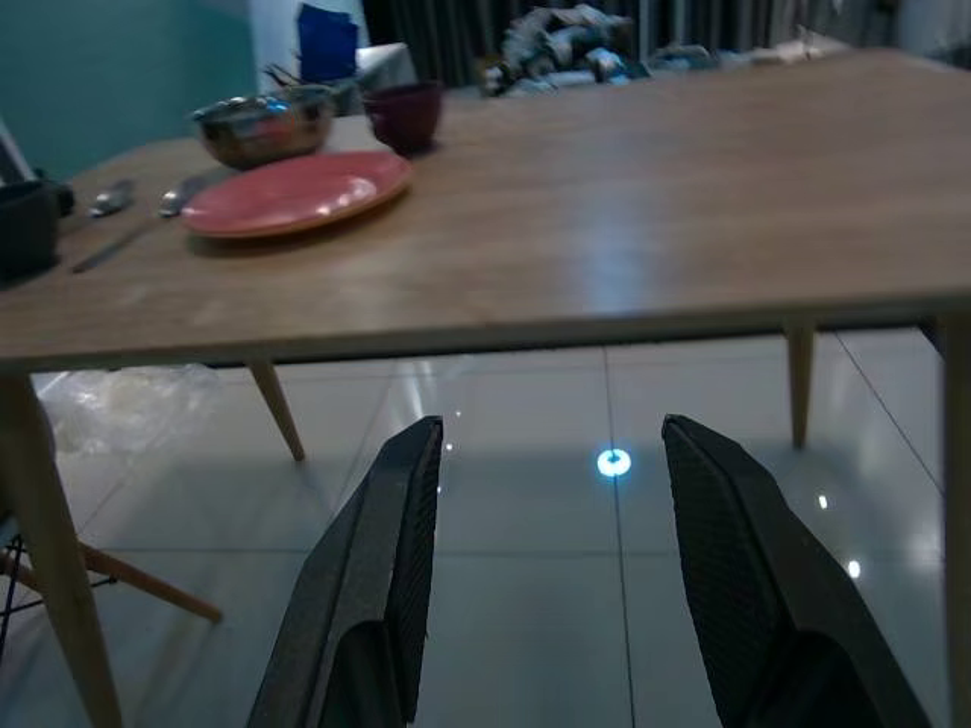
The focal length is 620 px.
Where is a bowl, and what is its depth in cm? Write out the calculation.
Pixel: (248, 132)
Edges: (203, 143), (332, 110)
Size in the image = sqrt((332 - 203)^2 + (143 - 110)^2) = 133 px
Physical size ≈ 15.9 cm
Depth = focal length * physical size / size in the image = 620 * 15.9 / 133 = 74.1 cm
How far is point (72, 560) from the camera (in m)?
0.721
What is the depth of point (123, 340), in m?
0.426
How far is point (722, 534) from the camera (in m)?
0.081
